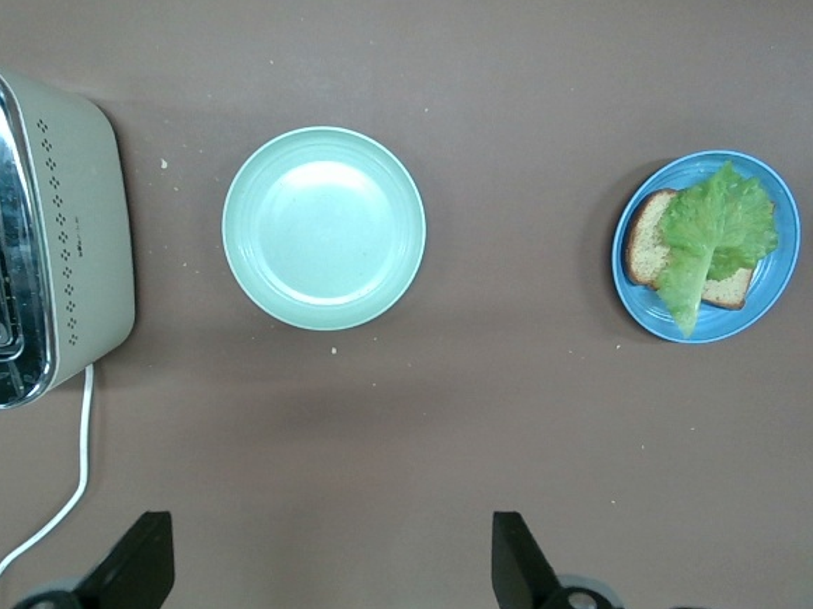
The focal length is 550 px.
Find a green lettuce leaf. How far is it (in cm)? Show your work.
Pixel: (718, 227)
Endpoints: (657, 291), (761, 185)
Size in the image = √((761 - 657)² + (291 - 185)²) = 148 px
Physical size ≈ 14.0 cm
Distance from the camera = focal length · physical size / size in the image = 550 · 14.0 / 148 = 52.0 cm
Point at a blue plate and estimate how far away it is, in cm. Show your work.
Pixel: (718, 322)
Endpoints: (706, 151), (706, 342)
Size in the image = 342 - 151 = 191 px
Physical size ≈ 20.0 cm
Distance from the camera = focal length · physical size / size in the image = 550 · 20.0 / 191 = 57.6 cm
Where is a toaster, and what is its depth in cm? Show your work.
Pixel: (25, 270)
Endpoints: (25, 77), (25, 402)
Size in the image = 402 - 77 = 325 px
Physical size ≈ 23.2 cm
Distance from the camera = focal length · physical size / size in the image = 550 · 23.2 / 325 = 39.3 cm
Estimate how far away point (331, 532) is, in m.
0.632
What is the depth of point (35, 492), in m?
0.602
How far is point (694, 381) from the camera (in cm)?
61.3
